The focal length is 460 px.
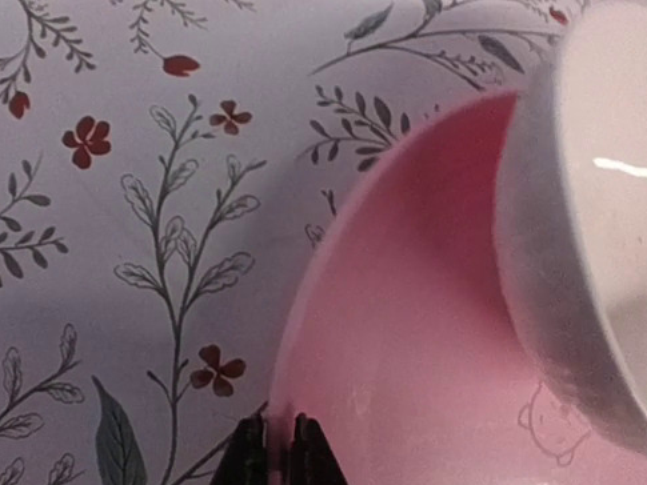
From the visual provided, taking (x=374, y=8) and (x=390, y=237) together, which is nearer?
(x=390, y=237)

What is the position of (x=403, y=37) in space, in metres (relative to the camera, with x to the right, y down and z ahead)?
(0.031, -0.075, 0.155)

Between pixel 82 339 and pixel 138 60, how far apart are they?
0.297 ft

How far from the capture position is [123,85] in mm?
130

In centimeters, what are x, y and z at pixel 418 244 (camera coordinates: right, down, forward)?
(2.8, 0.1, 13.2)

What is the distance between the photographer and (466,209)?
13.8 cm

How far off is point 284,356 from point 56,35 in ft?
0.439

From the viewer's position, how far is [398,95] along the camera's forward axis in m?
0.148

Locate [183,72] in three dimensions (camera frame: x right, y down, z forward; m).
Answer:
(-0.045, -0.055, 0.135)

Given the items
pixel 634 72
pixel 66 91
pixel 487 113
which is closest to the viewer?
pixel 634 72

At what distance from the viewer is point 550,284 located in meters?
0.078

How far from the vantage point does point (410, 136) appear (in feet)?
0.466

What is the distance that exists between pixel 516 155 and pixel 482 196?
0.055 meters

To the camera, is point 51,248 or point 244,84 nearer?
point 51,248

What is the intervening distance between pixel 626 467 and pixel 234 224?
166mm

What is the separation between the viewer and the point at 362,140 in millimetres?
141

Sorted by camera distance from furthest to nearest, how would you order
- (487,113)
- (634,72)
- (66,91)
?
(487,113) → (66,91) → (634,72)

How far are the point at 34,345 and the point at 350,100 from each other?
12.3cm

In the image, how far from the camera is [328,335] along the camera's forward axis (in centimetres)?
12.1

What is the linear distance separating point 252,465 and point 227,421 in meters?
0.042

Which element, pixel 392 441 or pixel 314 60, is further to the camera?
pixel 314 60

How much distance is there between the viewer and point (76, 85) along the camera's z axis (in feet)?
0.416

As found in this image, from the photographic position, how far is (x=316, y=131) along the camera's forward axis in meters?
0.139
